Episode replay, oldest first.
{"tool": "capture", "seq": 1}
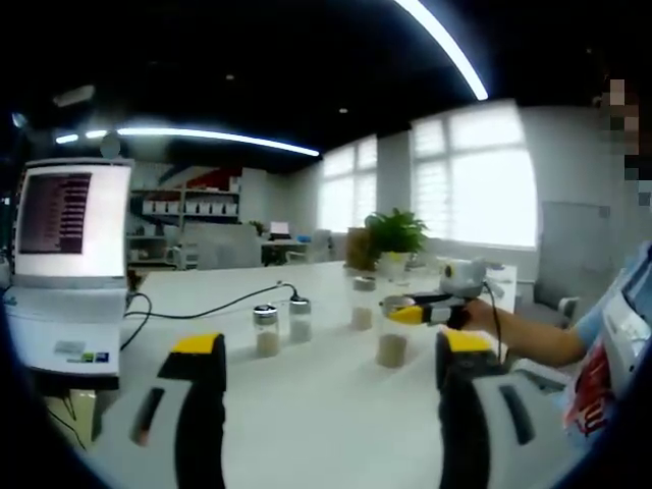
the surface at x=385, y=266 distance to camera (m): 1.10
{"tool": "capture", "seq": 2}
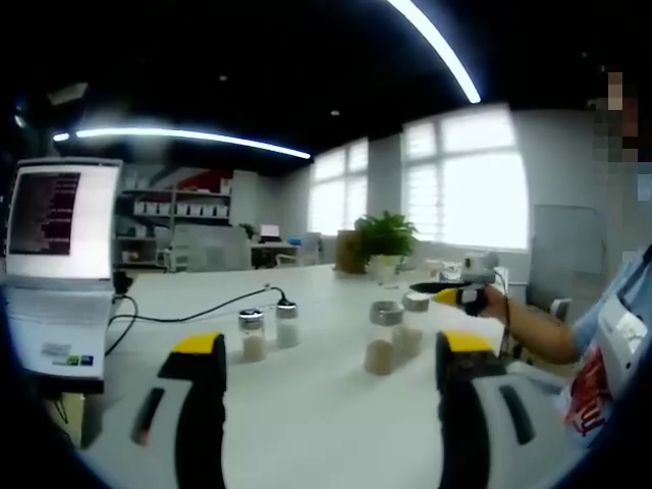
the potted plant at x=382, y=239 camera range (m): 1.10
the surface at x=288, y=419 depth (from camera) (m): 0.20
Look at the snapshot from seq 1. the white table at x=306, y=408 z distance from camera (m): 0.22
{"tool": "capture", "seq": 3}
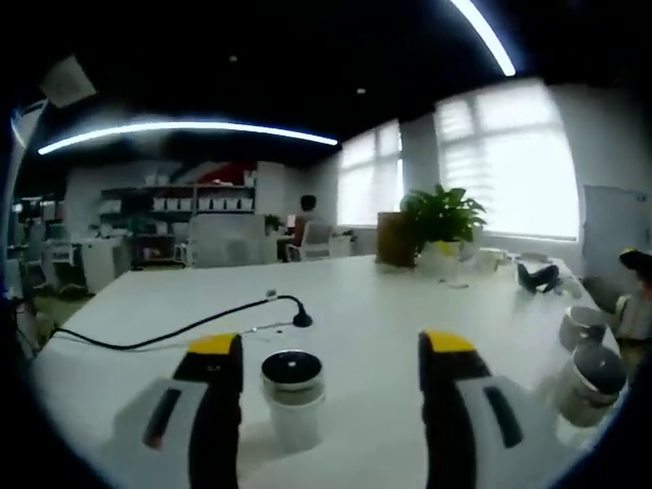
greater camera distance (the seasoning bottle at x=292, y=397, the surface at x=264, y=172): surface at x=264, y=172
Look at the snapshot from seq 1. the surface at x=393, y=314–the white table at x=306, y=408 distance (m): 0.19
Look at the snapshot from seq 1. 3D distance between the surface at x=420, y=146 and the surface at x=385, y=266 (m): 2.34
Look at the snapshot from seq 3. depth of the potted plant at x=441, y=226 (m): 0.76
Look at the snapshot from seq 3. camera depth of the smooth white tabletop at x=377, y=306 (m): 0.47
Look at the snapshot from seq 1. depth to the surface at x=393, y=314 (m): 0.30
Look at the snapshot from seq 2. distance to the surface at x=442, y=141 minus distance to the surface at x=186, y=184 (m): -1.80
